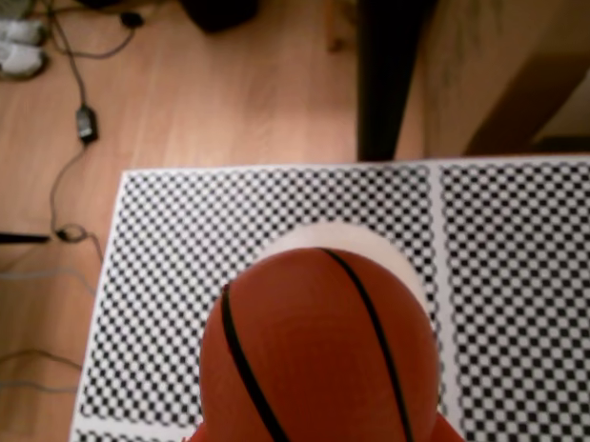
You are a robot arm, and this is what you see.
How far away does pixel (x=499, y=76) sit from the point where this was shot in mm? Answer in JSON.

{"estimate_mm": 417}

Check which of pixel (x=454, y=297) and pixel (x=83, y=352) is farther from the camera. Answer in JSON.

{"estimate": "pixel (x=83, y=352)"}

Which one is farther, camera-wise: pixel (x=478, y=240) or pixel (x=518, y=47)? Answer in JSON.

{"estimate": "pixel (x=518, y=47)"}

What's the distance to pixel (x=242, y=52) from the camera position in mm? Answer in JSON.

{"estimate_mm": 1088}

